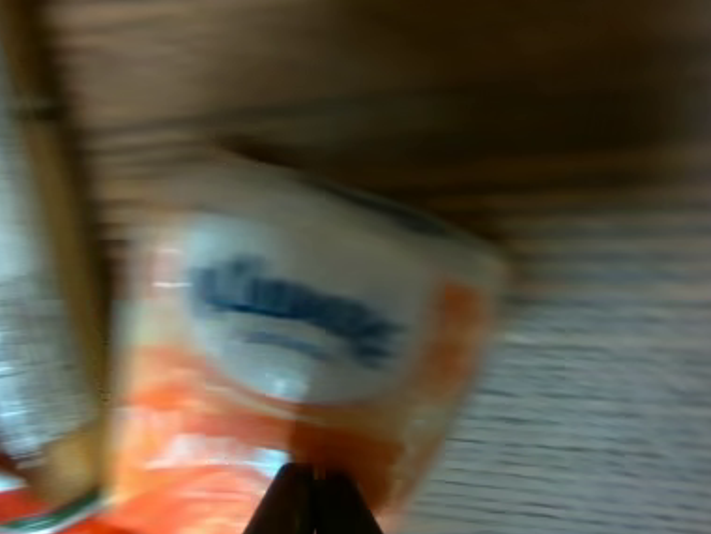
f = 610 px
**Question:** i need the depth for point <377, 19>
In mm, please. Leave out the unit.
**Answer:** 89

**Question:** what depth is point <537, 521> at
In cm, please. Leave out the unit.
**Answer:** 12.1

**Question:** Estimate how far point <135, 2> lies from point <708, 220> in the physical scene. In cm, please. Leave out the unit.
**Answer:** 9.3

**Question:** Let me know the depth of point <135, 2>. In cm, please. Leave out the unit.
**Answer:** 9.6

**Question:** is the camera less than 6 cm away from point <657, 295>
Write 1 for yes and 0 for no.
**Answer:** 0

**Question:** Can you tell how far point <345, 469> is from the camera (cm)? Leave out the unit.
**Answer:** 9.3

